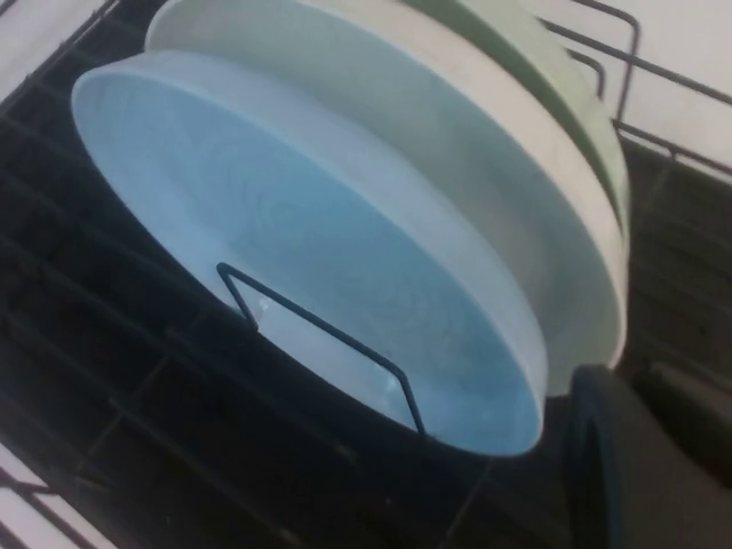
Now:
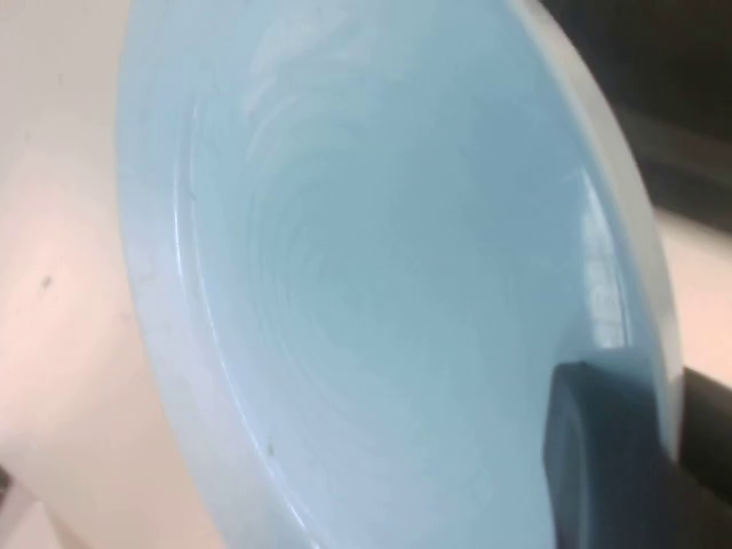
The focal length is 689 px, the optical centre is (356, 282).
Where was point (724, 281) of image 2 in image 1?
out of view
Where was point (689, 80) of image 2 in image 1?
[283, 476]
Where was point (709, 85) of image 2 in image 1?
[299, 487]
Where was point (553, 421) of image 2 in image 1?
on the gripper
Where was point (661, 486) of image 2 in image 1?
on the gripper
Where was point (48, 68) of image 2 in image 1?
out of view
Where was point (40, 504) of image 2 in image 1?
out of view
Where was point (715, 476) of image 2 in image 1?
on the gripper
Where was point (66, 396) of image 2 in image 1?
out of view
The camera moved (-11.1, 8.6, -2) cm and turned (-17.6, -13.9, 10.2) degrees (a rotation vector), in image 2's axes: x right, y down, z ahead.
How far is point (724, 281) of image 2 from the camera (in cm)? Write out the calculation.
Same point in image 1: out of view, so can't triangulate
Estimated depth ≈ 34.4 cm
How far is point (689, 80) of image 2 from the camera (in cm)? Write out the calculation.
Same point in image 1: (283, 476)
Lens distortion: small
With the camera's turn undone = (283, 476) rotated by (17.6, 13.9, -10.2) degrees = (467, 255)
Parallax in x = 467 − 689 = -222 px
Pixels from centre = 467 − 356 = 111 px
Depth = (focal length × move right − pixels from centre × move ahead) / parallax = (689 × (-11.1) − 111 × (-2)) / (-222) = (-7647.9 − (-222)) / (-222) = -7425.9 / (-222) = 33.4 cm
